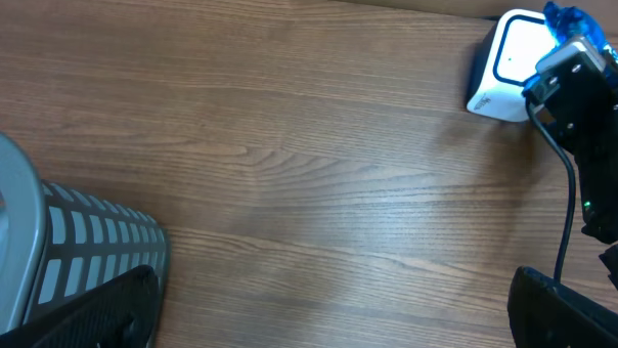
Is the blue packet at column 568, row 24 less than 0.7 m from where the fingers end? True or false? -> True.
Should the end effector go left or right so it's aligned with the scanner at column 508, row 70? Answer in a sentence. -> To center on the scanner at column 508, row 70, the arm must translate right.
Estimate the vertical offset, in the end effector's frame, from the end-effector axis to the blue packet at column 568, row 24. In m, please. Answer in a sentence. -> The TCP, moving up or down in the tool frame to center on the blue packet at column 568, row 24, needs to go 0.057 m up.
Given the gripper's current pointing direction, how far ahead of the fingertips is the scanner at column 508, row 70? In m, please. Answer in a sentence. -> Depth-wise, along the approach, the scanner at column 508, row 70 lies in front of the fingers by 0.367 m.
